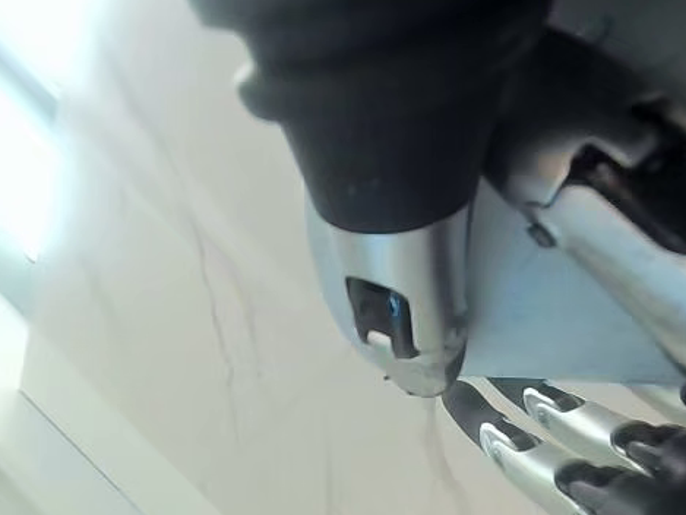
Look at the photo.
Prompt: Camera-to-surface at (682, 369) range in centimeters?
Response: approximately 6.3 cm

Prompt: How far would I have to move to get from the surface at (487, 359) to the surface at (454, 363) in a straight line in centimeters?
Response: approximately 1.5 cm

Prompt: Quick one: the surface at (487, 359) or the surface at (383, 201), which is farther out from the camera?
Response: the surface at (487, 359)

Prompt: What is the direct line distance between the surface at (400, 209) and the surface at (530, 457) in centimeters?
Response: approximately 9.2 cm

Prompt: Tell me the distance between the surface at (544, 38) and the surface at (383, 201). Use centimeters.
Response: approximately 3.1 cm

Prompt: Can you tell me which is farther away, the surface at (530, 457) or the surface at (544, 38)?
Response: the surface at (530, 457)

Prompt: Which is closer to where the photo was taken from, the surface at (454, 363) or the surface at (400, 209)?
Response: the surface at (400, 209)

